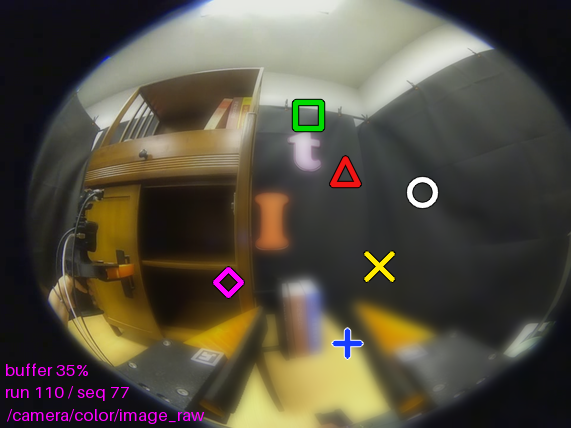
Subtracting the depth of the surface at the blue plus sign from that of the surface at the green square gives 70.9 cm.
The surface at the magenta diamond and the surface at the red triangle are 96.5 cm apart.
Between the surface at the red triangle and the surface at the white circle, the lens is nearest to the surface at the white circle.
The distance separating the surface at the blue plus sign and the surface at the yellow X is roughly 62.7 cm.
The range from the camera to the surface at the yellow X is 97.1 cm.
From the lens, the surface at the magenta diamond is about 80.2 cm away.
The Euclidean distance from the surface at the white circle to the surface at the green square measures 94.2 cm.
